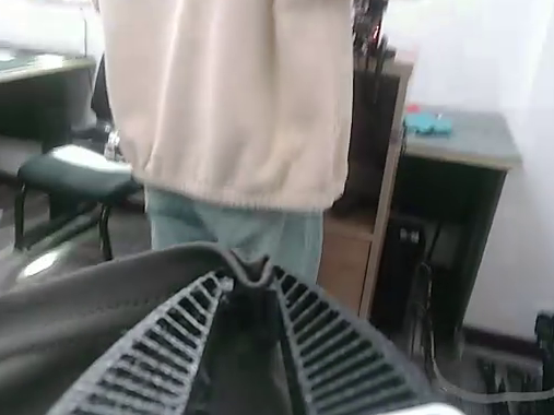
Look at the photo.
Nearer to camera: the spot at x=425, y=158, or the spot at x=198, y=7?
the spot at x=198, y=7
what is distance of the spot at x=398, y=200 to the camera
161.2 cm
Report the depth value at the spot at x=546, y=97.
150.4 cm
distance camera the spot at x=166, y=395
8.7 cm
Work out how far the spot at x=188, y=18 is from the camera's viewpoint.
58.5 cm
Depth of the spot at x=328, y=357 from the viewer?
9.5 cm
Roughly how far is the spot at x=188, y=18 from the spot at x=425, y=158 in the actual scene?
109.9 cm
